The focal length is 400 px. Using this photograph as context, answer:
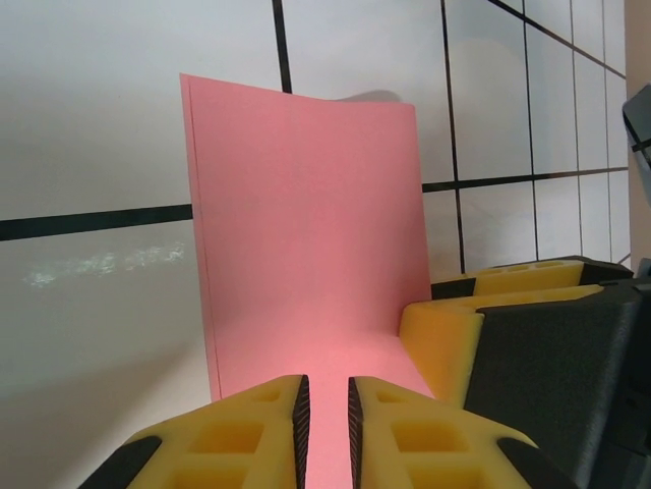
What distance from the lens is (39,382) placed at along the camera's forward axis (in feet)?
0.27

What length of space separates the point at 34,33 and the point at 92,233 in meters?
0.04

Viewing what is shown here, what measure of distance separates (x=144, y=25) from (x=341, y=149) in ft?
0.23

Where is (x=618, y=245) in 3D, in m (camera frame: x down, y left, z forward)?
(-0.002, -0.317, 0.427)

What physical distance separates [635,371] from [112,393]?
5.11 inches

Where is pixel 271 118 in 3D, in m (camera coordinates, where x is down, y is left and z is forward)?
(-0.039, 0.016, 0.121)

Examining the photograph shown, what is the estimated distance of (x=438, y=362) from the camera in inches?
4.96

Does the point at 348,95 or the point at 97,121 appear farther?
the point at 348,95

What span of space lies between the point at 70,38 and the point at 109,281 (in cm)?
5.4

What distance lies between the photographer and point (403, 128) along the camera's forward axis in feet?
0.55

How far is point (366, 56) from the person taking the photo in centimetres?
15.1

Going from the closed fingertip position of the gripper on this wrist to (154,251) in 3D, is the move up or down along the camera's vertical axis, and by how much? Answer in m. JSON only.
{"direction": "up", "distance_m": 0.033}

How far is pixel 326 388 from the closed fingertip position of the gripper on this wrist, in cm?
4.6

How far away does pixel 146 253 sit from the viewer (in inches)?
3.83

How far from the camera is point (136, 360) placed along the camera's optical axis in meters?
0.10

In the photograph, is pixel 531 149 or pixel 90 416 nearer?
pixel 90 416

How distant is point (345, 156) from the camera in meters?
0.14

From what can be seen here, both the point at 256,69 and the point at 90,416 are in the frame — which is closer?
the point at 90,416

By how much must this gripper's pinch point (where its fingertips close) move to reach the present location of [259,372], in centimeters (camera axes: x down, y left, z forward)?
(0.3, 2.0, 2.5)

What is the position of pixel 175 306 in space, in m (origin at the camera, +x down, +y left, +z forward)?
(0.015, 0.038, 0.102)

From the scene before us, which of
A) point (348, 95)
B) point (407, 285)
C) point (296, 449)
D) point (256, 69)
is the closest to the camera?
point (296, 449)

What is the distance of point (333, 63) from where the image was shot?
13.9 cm

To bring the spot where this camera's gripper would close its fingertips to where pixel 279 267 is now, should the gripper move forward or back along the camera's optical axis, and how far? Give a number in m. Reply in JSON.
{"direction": "forward", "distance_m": 0.030}

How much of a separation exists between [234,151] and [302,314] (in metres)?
0.06

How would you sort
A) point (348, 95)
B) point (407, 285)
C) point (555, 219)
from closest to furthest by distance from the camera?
point (348, 95) < point (407, 285) < point (555, 219)

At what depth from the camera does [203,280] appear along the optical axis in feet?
0.35

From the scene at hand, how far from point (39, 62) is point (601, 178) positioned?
0.44 metres
